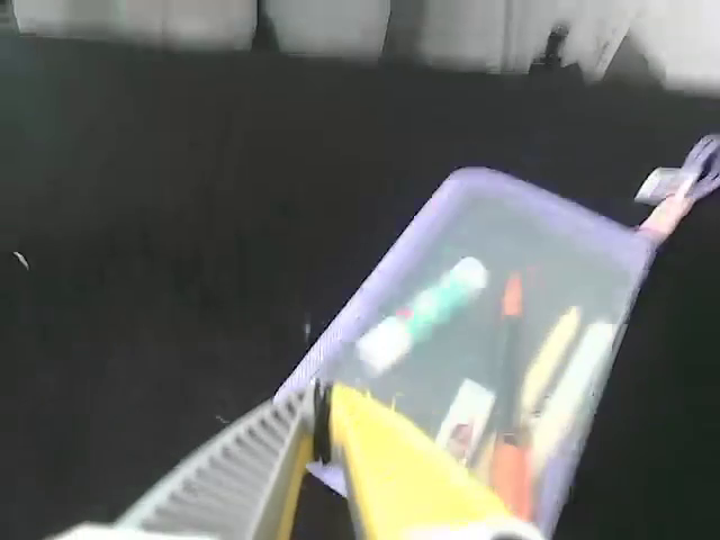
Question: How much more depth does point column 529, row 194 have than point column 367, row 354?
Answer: Around 0.074m, I think.

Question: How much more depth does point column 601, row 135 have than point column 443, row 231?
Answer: Around 0.075m, I think.

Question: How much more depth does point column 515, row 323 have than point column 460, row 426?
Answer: Around 0.038m, I think.

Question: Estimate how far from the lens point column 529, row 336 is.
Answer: That's 0.286m.

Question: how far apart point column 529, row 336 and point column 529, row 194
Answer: Best guess: 0.108m.

